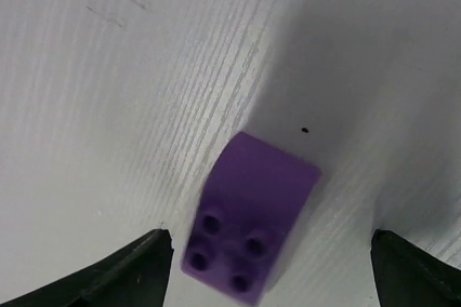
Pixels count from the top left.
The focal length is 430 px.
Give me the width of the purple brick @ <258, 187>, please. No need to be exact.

I'd estimate 0.03 metres.

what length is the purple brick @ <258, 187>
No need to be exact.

I'd say 0.05 metres.

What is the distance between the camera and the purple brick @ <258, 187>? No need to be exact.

0.13 metres.

